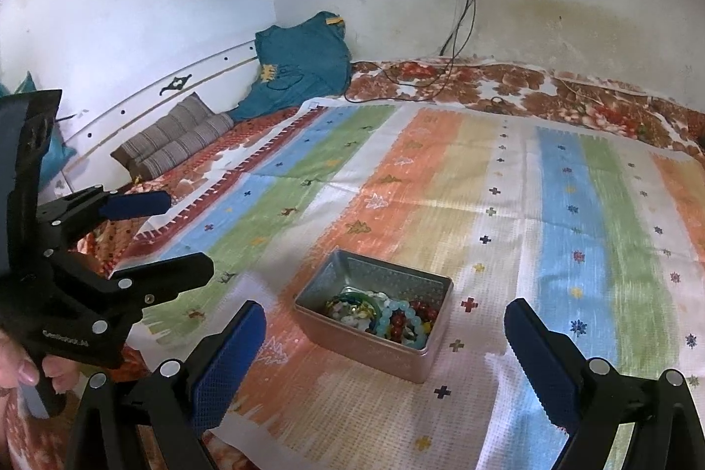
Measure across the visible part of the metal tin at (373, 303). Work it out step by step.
Physical size: about 11.0 cm
Opposite edges: (355, 360), (388, 262)
Size in the image = sqrt((388 - 355)^2 + (360 - 262)^2) = 103 px
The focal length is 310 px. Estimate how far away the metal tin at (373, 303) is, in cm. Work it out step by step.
Depth = focal length * physical size / size in the image = 310 * 11.0 / 103 = 33.1 cm
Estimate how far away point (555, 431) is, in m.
0.211
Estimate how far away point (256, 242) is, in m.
0.454
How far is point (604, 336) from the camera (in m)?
0.277
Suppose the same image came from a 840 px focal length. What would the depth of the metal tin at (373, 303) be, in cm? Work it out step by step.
Depth = focal length * physical size / size in the image = 840 * 11.0 / 103 = 89.7 cm
